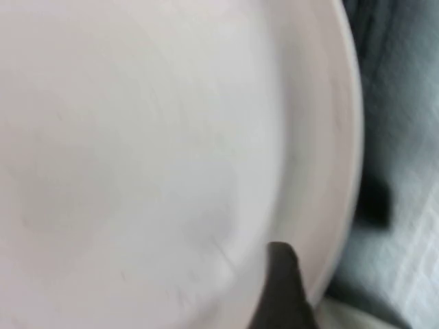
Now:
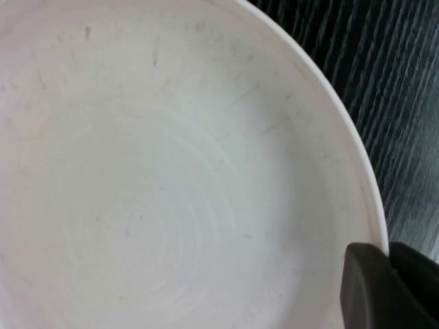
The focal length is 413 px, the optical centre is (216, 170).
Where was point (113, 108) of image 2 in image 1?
out of view
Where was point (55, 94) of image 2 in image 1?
out of view
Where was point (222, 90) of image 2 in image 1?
out of view
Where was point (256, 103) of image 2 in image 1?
out of view
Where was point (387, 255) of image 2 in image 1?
on the gripper
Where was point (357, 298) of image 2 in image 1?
on the gripper
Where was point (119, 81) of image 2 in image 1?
out of view
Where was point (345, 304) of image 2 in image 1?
on the gripper
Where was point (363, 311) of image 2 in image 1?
on the gripper
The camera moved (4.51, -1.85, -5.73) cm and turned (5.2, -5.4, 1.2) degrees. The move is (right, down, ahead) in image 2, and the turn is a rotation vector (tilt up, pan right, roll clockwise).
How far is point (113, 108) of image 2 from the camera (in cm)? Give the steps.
In image 1: out of view, so can't triangulate
Depth by eye ≈ 14.3 cm
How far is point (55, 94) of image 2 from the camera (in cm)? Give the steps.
In image 1: out of view, so can't triangulate
Depth by eye ≈ 14.2 cm
